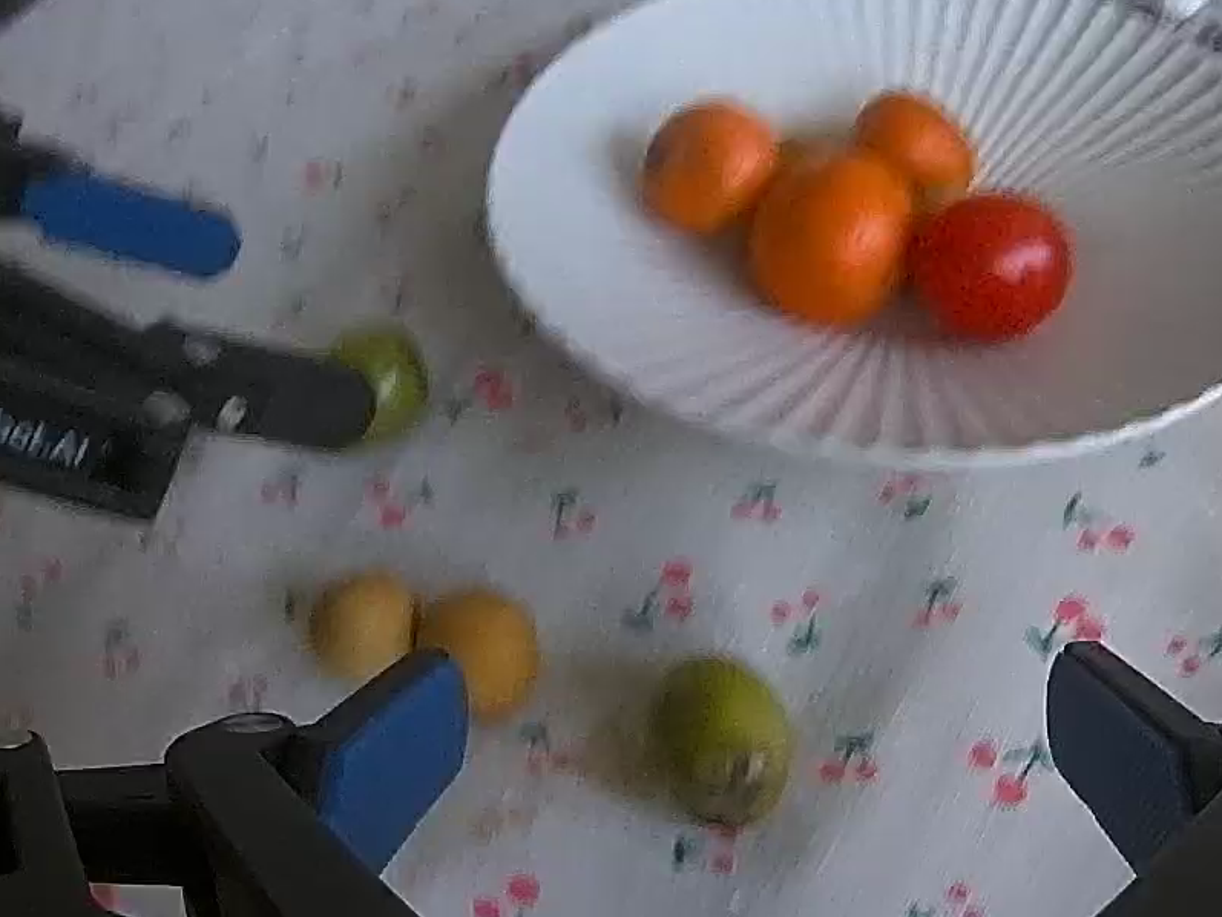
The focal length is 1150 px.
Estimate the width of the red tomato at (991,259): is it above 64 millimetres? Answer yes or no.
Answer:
no
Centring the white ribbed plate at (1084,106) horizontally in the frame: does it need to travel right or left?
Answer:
left
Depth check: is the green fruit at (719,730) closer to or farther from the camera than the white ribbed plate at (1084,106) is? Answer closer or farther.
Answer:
closer
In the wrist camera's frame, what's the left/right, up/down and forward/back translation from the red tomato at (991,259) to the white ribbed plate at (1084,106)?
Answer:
right: 44 millimetres, up: 55 millimetres, forward: 69 millimetres
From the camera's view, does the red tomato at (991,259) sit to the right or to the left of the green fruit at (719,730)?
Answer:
right
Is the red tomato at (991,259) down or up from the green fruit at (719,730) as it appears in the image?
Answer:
up
